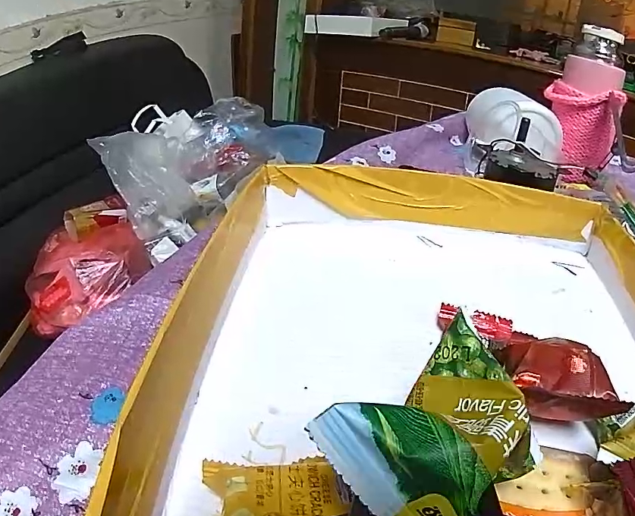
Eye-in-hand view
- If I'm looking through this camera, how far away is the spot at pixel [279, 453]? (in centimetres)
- 16.5 cm.
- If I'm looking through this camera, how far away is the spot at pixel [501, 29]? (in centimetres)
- 122.4 cm.
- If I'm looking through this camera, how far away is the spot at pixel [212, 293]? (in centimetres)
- 21.7 cm.
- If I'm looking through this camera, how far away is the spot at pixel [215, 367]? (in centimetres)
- 20.4 cm.
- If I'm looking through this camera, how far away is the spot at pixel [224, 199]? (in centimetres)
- 101.6 cm.
